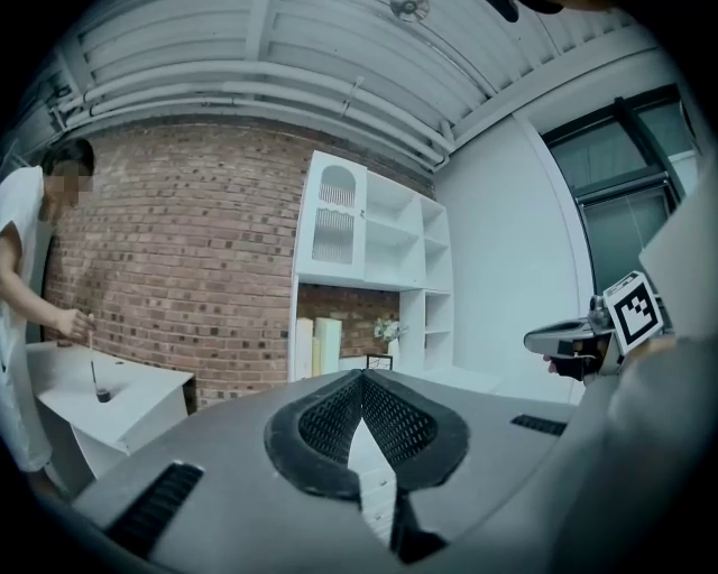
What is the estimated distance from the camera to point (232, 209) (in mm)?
798

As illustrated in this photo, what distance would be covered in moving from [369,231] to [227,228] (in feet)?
2.678

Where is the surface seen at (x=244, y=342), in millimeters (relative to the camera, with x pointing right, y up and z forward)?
(-615, -301, 770)

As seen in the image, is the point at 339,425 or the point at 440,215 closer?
the point at 339,425

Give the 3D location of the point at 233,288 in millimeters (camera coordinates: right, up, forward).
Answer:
(-668, -16, 777)

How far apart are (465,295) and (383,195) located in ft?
3.323

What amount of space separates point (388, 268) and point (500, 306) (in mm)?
864

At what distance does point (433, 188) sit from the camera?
1656 millimetres

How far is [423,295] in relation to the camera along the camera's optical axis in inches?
37.43

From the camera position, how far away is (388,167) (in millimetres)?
1391

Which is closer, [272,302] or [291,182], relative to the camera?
[272,302]

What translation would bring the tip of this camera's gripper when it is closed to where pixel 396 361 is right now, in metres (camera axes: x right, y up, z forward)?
(0.207, -0.404, 0.852)

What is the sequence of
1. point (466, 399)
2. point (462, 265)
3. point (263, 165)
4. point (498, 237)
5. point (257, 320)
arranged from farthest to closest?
1. point (462, 265)
2. point (498, 237)
3. point (263, 165)
4. point (257, 320)
5. point (466, 399)

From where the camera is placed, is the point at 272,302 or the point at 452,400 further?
the point at 272,302

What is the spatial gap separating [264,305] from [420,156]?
186.5cm

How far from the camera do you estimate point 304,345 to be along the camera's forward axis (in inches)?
24.23

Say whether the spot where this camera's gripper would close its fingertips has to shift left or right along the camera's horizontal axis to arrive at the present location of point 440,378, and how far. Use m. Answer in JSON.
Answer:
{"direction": "right", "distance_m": 0.432}

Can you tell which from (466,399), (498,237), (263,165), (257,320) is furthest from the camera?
(498,237)

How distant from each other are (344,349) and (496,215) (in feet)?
4.897

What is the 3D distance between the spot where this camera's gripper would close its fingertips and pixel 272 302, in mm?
898

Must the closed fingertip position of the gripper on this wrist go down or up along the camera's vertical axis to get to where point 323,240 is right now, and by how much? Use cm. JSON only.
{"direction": "up", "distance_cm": 24.8}

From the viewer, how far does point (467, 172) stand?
128.4 cm

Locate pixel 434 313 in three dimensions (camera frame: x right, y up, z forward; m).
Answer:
(0.539, -0.203, 1.175)

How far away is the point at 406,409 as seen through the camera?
0.218 ft

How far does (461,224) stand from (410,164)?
848 mm

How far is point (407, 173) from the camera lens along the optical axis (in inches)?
59.12

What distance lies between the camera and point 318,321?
0.796 meters
